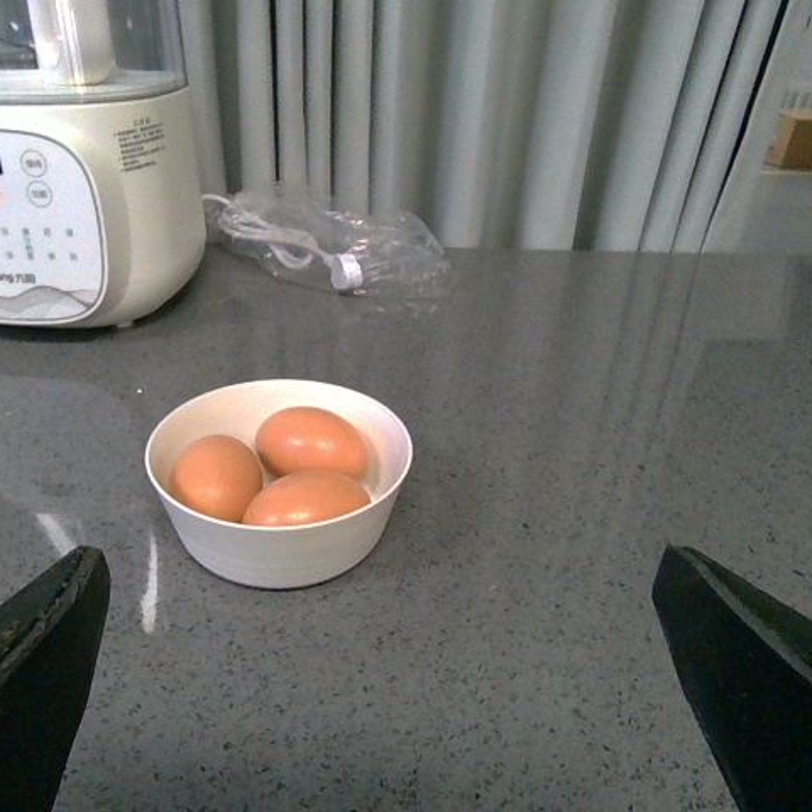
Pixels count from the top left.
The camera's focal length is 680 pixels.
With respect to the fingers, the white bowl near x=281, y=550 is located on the left.
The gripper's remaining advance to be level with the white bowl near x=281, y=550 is 4.9 inches.
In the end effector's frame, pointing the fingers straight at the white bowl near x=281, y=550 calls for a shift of 0.8 inches left and 4.2 inches down.
